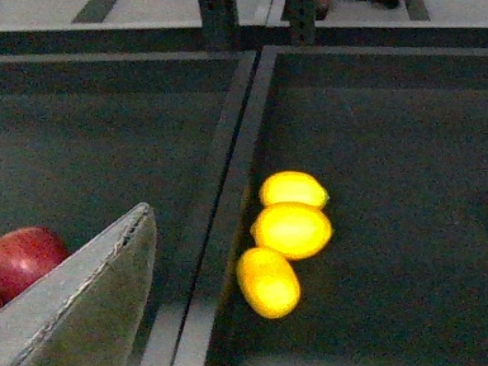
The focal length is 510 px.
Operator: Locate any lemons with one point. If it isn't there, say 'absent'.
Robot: column 289, row 232
